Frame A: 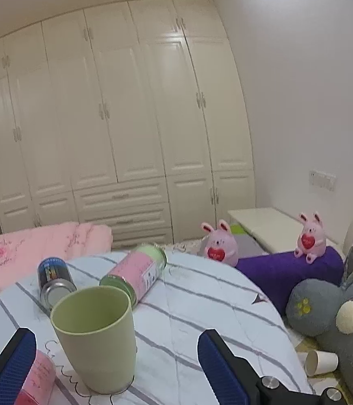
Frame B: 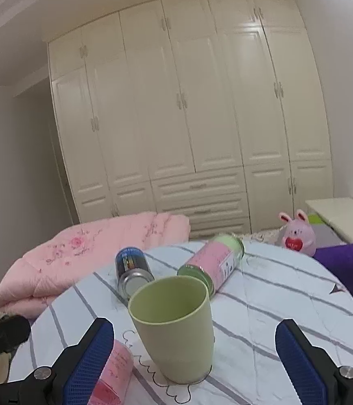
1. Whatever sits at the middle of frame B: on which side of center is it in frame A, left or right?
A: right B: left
B
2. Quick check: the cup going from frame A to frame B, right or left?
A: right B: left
A
